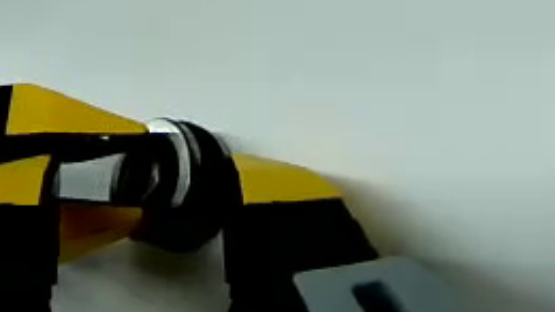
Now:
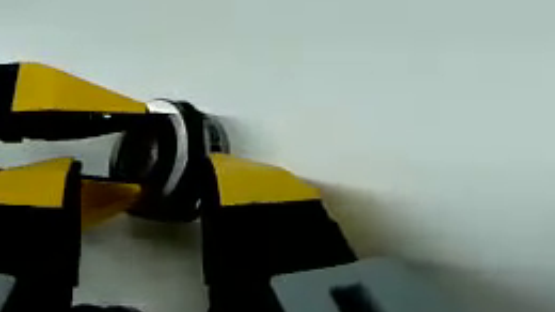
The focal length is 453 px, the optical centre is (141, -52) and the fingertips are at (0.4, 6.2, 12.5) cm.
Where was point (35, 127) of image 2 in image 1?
[30, 150]
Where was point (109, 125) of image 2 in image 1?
[108, 146]
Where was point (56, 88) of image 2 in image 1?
[51, 109]
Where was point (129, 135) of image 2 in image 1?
[128, 157]
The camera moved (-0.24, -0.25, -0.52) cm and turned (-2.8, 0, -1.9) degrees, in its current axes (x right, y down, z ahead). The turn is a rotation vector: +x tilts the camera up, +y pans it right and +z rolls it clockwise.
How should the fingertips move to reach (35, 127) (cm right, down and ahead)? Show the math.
Match in image 1: (30, 150)
Lens distortion: too large to triangulate
Estimated depth ≈ 14.5 cm
Right of the camera ≈ -3.7 cm
Down from the camera ≈ 6.2 cm
From the fingertips = (right, down, depth) − fingertips = (-3.7, 6.2, 14.5) − (0.4, 6.2, 12.5) = (-4.1, 0.0, 2.0) cm
Between the fingers? no
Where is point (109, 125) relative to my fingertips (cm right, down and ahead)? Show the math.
Match in image 1: (108, 146)
Lens distortion: too large to triangulate
Estimated depth ≈ 14.1 cm
Right of the camera ≈ -1.0 cm
Down from the camera ≈ 5.8 cm
From the fingertips = (right, down, depth) − fingertips = (-1.0, 5.8, 14.1) − (0.4, 6.2, 12.5) = (-1.4, -0.4, 1.6) cm
Between the fingers? no
